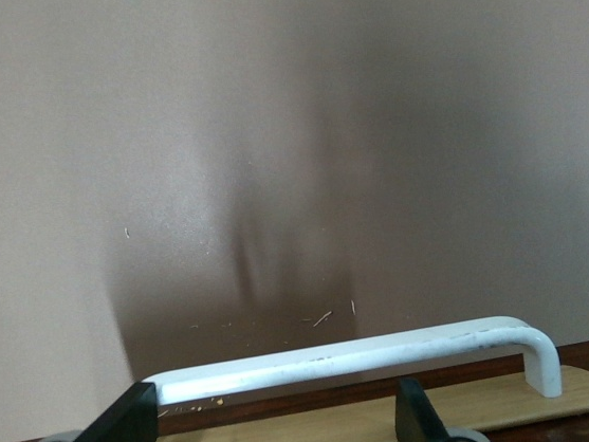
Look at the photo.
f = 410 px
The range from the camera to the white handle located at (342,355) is 152 millimeters.
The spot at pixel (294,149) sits 283 millimeters from the camera.
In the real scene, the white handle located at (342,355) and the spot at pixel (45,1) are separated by 275 millimeters, point to point.
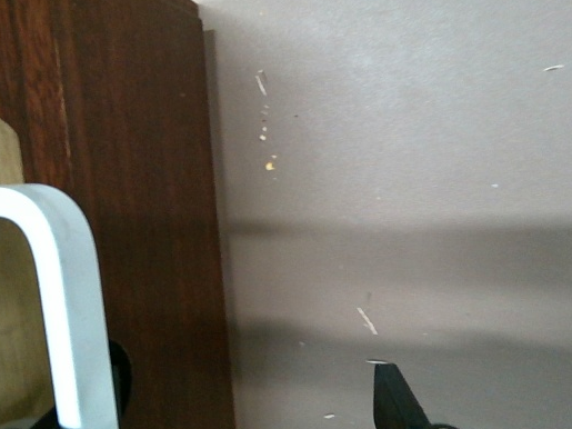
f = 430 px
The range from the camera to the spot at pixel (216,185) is 258 millimeters.
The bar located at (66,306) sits 106 millimeters from the camera.
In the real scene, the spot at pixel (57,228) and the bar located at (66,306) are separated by 20 millimeters, point to point.
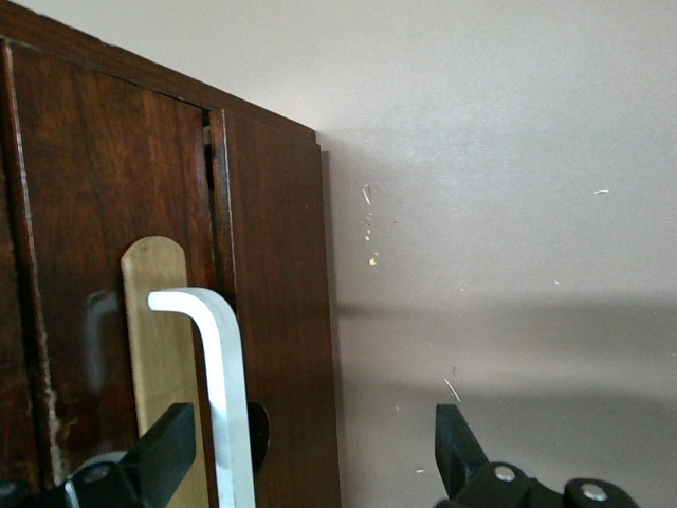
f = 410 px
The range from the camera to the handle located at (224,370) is 147 millimeters.
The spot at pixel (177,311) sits 167 millimeters from the camera.
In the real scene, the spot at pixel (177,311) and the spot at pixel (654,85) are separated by 261 millimeters, point to point.
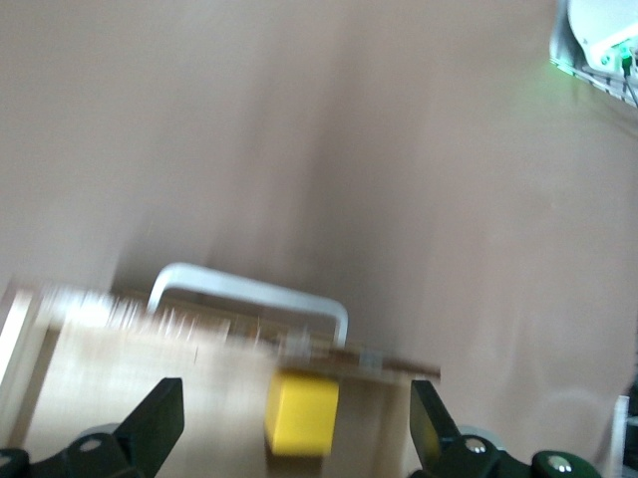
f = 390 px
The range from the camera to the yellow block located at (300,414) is 359 millimeters.
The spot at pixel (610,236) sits 660 millimeters from the camera.
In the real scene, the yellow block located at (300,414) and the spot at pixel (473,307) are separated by 328 millimeters, point to point.
